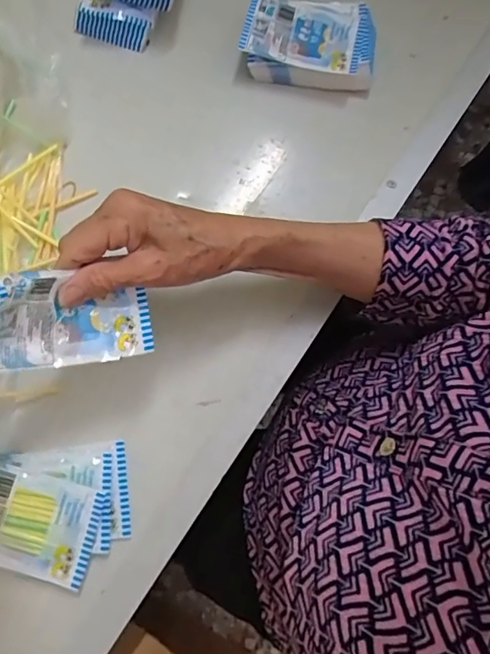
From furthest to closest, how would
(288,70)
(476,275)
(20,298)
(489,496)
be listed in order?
(288,70), (476,275), (20,298), (489,496)

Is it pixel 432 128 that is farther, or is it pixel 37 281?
pixel 432 128

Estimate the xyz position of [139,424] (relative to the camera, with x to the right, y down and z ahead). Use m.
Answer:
(-0.082, 0.074, 0.395)

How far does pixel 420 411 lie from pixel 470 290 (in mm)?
104

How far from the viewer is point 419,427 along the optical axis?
313 mm

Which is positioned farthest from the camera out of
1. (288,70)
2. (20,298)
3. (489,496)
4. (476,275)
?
(288,70)

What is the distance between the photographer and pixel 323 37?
1.438ft

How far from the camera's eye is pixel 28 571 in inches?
13.83

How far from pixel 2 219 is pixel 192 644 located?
586mm

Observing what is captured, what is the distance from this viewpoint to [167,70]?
44.6 cm

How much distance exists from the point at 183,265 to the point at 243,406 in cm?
13.9

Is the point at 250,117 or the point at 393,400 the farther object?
the point at 250,117

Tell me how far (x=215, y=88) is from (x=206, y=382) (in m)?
0.266

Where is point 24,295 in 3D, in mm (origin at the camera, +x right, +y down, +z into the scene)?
(-127, -18, 282)

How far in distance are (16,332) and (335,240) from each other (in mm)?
211

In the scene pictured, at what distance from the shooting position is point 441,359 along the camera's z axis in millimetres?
329

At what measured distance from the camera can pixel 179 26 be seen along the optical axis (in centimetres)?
44.2

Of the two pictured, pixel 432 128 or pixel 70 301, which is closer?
pixel 70 301

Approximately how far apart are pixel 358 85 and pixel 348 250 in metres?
0.191

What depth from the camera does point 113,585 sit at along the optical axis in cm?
36.7

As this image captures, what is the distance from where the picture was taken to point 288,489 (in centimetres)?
41.6

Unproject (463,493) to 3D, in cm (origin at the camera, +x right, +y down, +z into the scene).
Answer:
(10.1, 7.6, 25.6)

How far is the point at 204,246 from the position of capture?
30.0 cm
